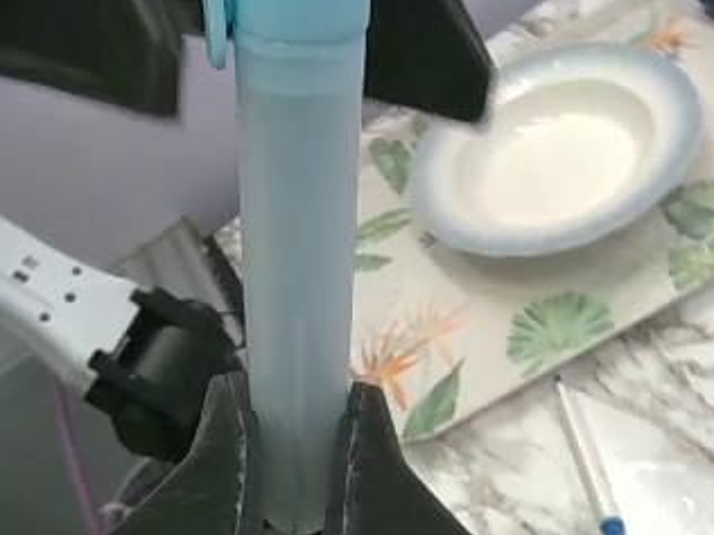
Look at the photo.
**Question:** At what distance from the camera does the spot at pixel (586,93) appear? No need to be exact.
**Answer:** 67 centimeters

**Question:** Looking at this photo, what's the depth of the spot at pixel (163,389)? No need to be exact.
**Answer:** 51 centimeters

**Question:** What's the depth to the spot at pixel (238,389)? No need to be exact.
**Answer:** 13 centimeters

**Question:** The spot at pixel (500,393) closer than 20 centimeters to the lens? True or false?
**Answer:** false

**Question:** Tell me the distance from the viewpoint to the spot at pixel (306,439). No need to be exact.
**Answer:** 12 centimeters

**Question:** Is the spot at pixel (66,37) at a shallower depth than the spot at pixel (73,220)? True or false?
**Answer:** true

